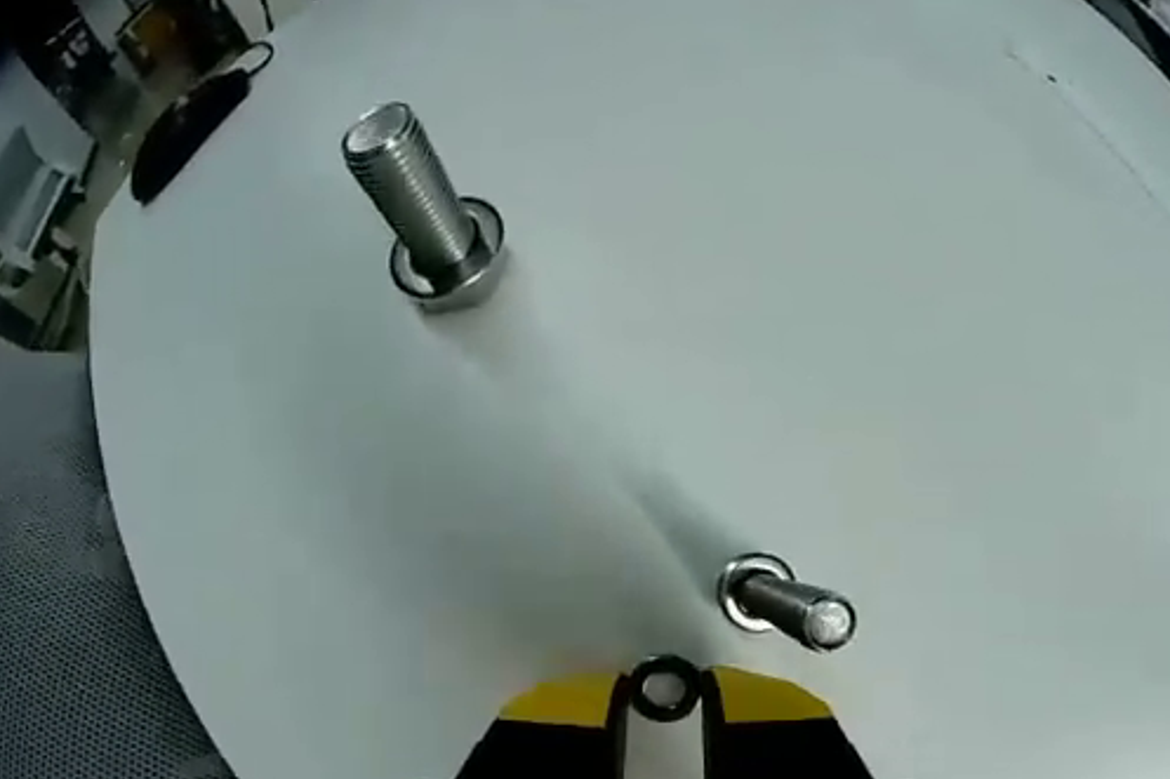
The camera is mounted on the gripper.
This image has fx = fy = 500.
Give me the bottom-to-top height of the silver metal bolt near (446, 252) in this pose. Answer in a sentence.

It stands 0.067 metres high.

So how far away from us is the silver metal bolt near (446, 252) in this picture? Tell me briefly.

0.121 metres.

